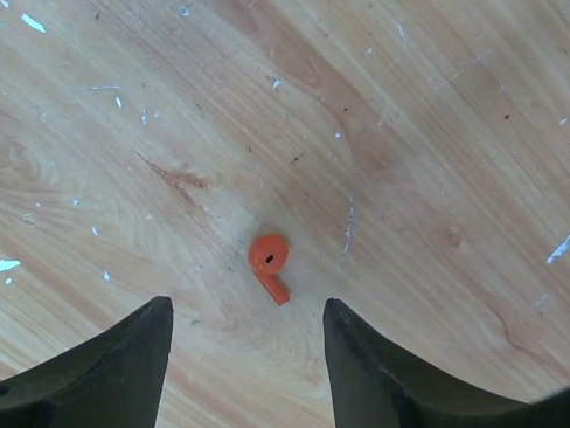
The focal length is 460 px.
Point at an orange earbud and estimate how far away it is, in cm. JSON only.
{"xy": [268, 253], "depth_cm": 17.9}
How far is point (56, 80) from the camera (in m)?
0.166
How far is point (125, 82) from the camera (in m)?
0.165
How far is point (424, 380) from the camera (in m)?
0.083
